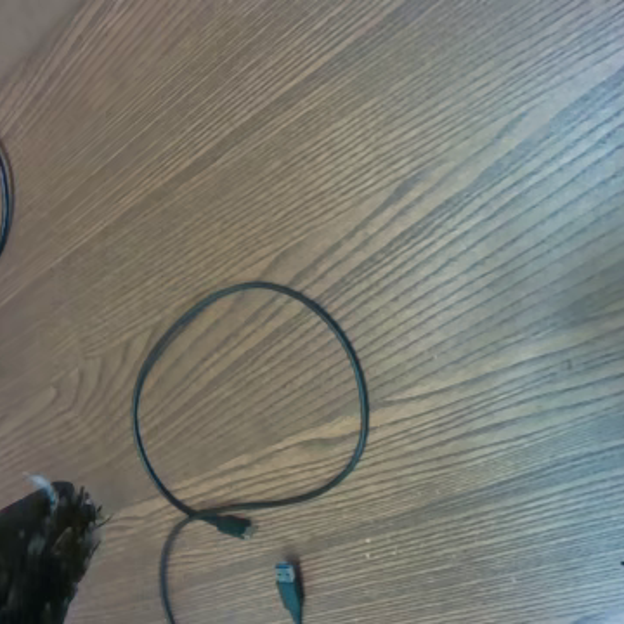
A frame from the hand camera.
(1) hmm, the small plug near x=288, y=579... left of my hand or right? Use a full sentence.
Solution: Horizontally, the small plug near x=288, y=579 is offset from the gripper to the left.
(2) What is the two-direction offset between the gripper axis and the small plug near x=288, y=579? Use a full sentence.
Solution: To line the gripper up with the small plug near x=288, y=579 in its own frame, it should move 7 cm to the left and 27 cm down.
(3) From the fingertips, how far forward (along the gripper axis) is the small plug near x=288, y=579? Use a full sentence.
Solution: The approach-axis offset between the TCP and the small plug near x=288, y=579 is 21 cm.
